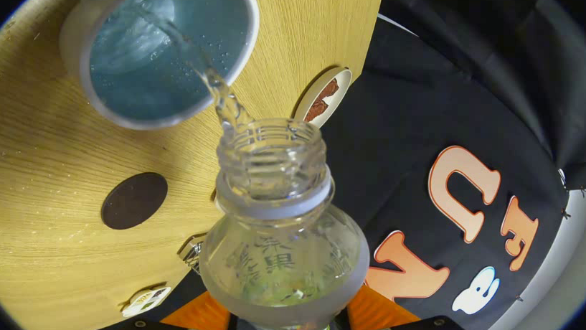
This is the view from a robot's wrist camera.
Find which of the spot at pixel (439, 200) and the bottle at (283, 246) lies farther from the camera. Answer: spot at pixel (439, 200)
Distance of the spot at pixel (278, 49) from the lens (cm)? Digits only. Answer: 30.6
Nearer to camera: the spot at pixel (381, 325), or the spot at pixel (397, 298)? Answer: spot at pixel (381, 325)
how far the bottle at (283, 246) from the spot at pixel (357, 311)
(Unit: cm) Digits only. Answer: 5.9
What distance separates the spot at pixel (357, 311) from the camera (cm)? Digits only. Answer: 8.6
